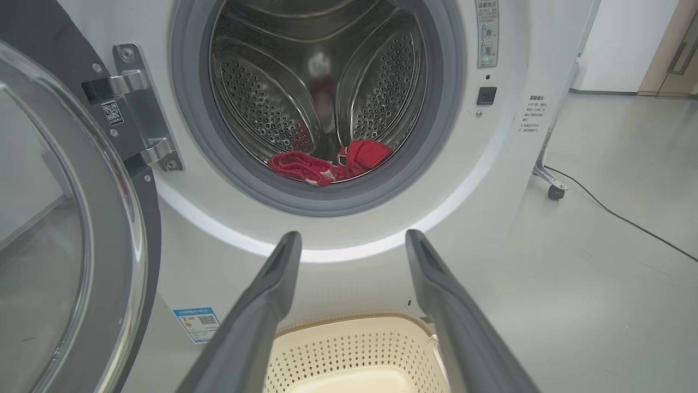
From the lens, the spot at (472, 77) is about 283 mm away.
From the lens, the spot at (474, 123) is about 312 mm away.
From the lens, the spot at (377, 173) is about 370 mm away.
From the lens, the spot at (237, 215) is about 352 mm away.
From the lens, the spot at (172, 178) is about 310 mm away.
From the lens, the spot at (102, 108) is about 201 mm away.
